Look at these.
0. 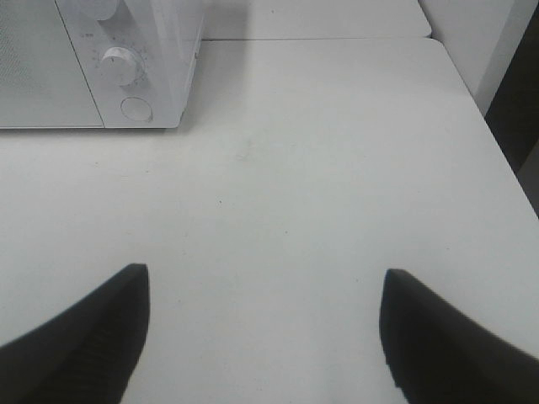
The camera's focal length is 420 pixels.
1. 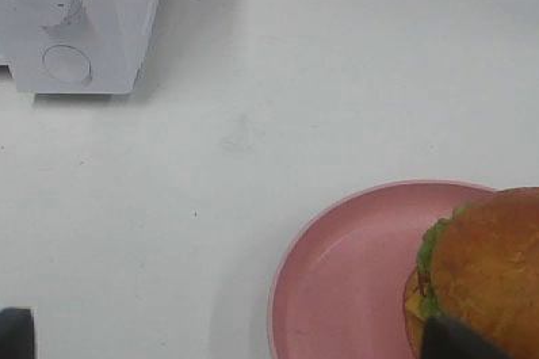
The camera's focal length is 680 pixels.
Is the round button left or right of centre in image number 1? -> Left.
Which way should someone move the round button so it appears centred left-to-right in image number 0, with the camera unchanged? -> Right.
